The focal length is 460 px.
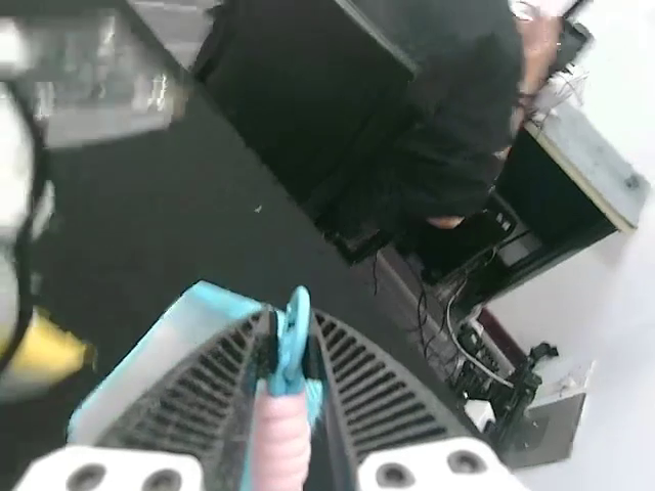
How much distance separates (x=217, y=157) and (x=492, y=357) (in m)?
1.533

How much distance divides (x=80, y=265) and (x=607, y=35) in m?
1.578

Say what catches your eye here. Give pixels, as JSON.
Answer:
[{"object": "pouch", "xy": [155, 343]}]

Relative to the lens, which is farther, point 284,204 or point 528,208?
point 528,208

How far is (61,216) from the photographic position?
37.1cm

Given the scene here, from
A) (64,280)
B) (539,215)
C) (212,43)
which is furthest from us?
(539,215)

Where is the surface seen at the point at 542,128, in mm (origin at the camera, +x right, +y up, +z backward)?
(601, 301, -1270)

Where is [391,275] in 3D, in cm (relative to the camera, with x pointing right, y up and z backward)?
(25.3, -13.3, -168.3)

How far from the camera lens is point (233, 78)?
28.35 inches

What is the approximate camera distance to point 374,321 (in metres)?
0.495

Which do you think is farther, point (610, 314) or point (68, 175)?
point (610, 314)

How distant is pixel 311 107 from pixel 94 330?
0.455 m

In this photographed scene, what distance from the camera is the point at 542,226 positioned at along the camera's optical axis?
1463mm

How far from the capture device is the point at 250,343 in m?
0.110

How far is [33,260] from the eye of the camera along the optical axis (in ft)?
1.127

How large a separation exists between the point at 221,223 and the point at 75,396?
199 mm

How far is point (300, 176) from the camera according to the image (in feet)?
2.499

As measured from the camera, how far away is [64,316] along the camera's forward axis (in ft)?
1.089
